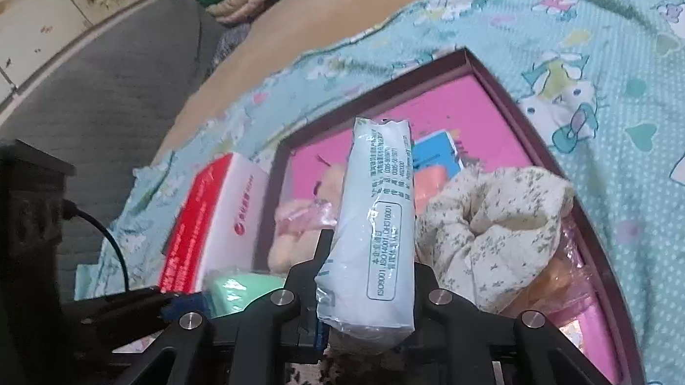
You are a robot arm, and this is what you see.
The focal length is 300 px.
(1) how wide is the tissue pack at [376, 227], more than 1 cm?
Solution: Yes
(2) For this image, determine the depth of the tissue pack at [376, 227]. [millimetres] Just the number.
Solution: 80
